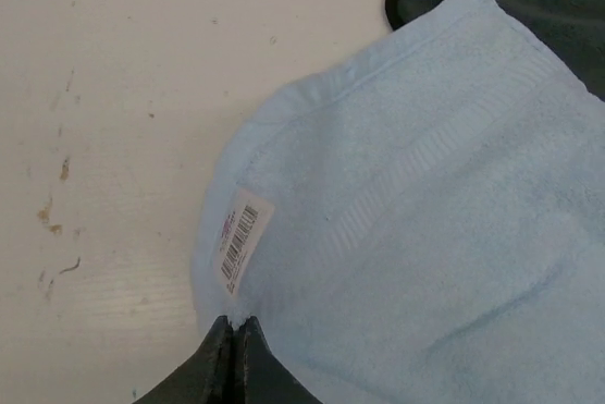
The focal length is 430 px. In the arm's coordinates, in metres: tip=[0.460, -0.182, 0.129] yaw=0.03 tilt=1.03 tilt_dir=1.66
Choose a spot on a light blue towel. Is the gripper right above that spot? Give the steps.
Light blue towel: at (422, 276)
Going straight down, the gripper lands at: (264, 327)
Error right in the image ≈ 0.095 m
Error up in the image ≈ 0.030 m
Image right, in the arm's axes = (cos(yaw), sin(yaw)) = (cos(0.03), sin(0.03)) = (1.000, 0.030)
Image up, in the arm's axes = (-sin(yaw), cos(yaw)) = (-0.030, 1.000)
Move = error right · image right + error up · image up = 0.095 · (1.000, 0.030) + 0.030 · (-0.030, 1.000) = (0.094, 0.033) m
Target = tip + move = (0.460, -0.182) + (0.094, 0.033) = (0.554, -0.149) m
Distance to move = √(0.094² + 0.033²) = 0.100 m
Lined up (within 0.02 m)? 0.100 ≥ 0.02, so no
